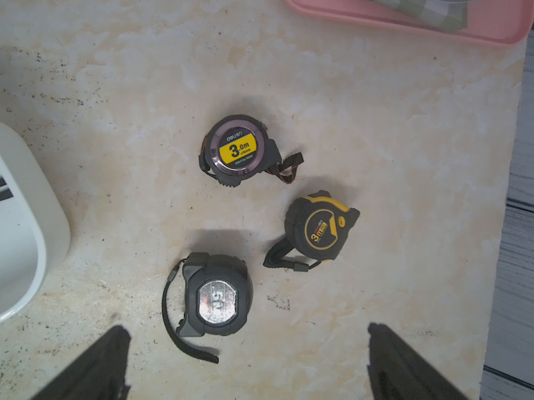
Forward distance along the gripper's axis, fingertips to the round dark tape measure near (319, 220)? 6.0 inches
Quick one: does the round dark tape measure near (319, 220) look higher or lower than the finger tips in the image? higher
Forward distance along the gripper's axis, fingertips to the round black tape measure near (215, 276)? 4.5 inches
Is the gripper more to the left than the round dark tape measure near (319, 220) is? yes
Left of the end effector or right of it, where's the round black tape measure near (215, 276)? left
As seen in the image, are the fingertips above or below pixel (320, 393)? above
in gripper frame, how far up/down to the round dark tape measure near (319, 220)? down by 2.3 inches
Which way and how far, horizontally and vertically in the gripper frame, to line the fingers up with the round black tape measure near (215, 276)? left by 1.3 inches and down by 3.6 inches
